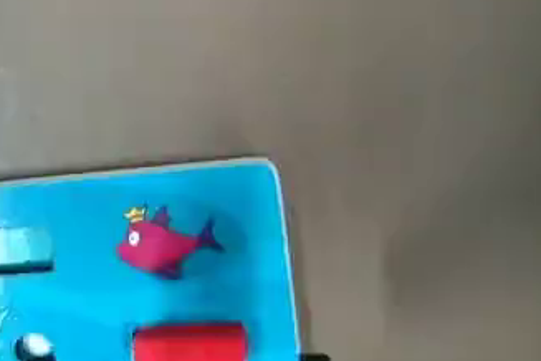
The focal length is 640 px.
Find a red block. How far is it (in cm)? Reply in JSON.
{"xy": [169, 350], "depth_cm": 18.4}
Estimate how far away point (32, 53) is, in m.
0.177
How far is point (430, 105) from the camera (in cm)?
16.7
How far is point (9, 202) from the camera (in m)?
0.187
